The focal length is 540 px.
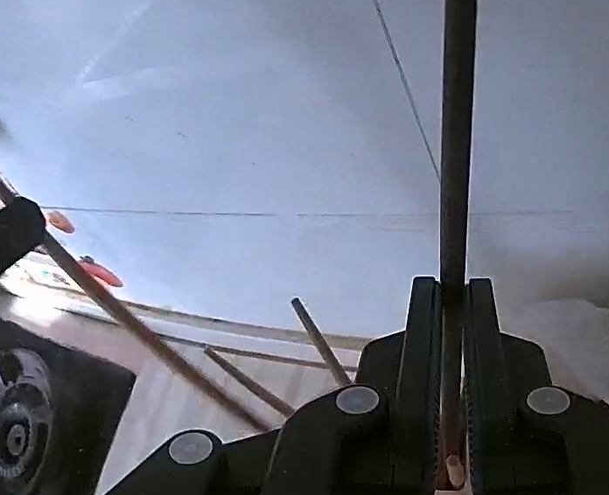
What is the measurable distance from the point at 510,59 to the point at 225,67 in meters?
0.132

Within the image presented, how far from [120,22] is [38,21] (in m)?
0.070

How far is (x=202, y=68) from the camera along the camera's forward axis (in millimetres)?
251

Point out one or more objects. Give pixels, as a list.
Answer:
- dark stick-like utensil [459, 122]

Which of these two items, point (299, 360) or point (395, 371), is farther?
point (299, 360)

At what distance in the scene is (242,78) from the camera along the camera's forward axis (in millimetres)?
246

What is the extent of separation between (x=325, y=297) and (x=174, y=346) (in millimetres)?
293

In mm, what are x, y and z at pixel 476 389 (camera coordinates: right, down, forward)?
(27, 24, 83)

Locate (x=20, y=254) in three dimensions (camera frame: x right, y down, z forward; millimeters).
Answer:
(-99, 7, 168)

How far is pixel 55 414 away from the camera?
604mm

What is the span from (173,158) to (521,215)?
0.687 ft

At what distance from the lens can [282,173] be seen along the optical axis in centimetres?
29.9

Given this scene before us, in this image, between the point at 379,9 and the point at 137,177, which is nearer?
the point at 379,9

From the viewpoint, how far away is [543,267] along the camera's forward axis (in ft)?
0.946

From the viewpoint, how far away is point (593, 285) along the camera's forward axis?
287 millimetres

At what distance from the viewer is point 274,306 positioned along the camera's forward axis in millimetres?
472

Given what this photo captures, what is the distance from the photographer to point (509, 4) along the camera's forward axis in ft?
0.536
